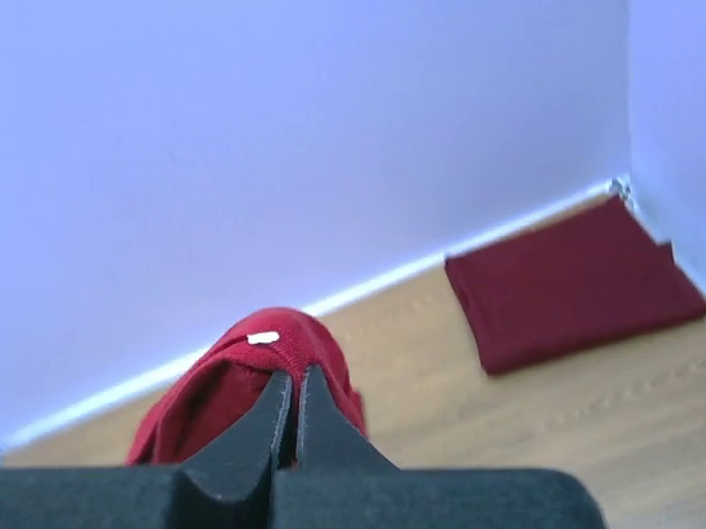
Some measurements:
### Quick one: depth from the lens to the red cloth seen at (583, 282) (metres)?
0.631 metres from the camera.

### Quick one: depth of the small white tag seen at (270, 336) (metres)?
0.142 metres from the camera.

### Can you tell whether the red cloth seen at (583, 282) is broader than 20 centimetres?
Yes

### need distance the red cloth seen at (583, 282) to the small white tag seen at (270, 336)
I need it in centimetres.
It comes to 59.0 centimetres.

